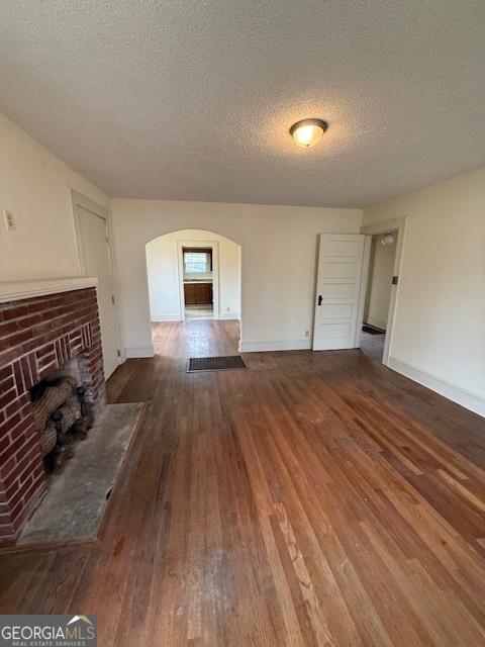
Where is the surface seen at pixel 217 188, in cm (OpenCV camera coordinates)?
(-31, -170, 324)

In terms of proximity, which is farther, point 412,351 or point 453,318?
point 412,351

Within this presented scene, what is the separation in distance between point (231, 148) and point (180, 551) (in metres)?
2.79

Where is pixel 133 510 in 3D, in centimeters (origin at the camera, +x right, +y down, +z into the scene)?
(-66, 114, 157)

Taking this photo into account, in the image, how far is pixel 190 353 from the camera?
14.4 ft

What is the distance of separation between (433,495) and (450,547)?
353 mm

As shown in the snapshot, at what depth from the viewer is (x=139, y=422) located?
8.10 feet

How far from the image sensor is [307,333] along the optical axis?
469 centimetres

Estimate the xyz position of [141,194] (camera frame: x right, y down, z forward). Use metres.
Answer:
(-1.38, -1.76, 3.52)

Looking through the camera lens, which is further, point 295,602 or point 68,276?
point 68,276

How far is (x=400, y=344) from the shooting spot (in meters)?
3.62

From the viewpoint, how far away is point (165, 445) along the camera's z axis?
215cm

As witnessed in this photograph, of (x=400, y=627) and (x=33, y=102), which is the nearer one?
(x=400, y=627)

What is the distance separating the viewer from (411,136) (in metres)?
1.95

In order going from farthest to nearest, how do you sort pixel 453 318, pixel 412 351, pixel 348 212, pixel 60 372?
pixel 348 212 → pixel 412 351 → pixel 453 318 → pixel 60 372

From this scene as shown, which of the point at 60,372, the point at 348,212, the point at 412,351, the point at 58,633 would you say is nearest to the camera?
the point at 58,633

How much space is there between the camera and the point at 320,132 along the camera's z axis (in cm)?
181

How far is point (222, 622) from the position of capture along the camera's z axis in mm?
1064

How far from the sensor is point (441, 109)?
5.30 feet

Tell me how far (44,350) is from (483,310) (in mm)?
3889

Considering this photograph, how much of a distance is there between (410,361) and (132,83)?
13.0ft

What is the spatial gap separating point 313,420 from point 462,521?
1186 millimetres

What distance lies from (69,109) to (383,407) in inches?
142
